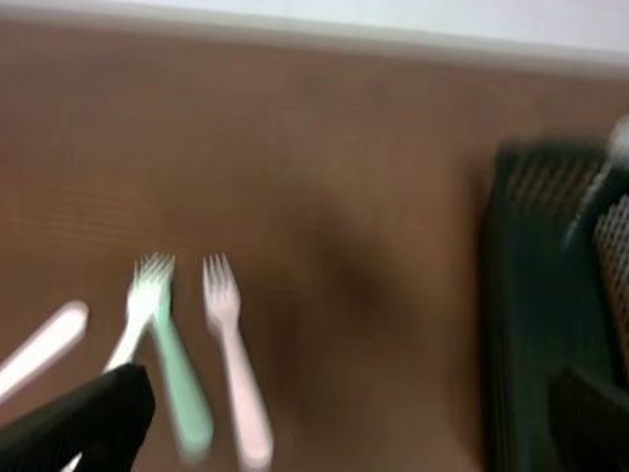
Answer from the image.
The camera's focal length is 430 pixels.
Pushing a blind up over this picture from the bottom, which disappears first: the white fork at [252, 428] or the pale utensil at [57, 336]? the white fork
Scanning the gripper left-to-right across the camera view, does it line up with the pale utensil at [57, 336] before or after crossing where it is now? before
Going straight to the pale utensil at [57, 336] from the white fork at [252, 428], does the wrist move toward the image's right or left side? left
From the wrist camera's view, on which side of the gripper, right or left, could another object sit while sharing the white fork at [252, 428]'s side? left
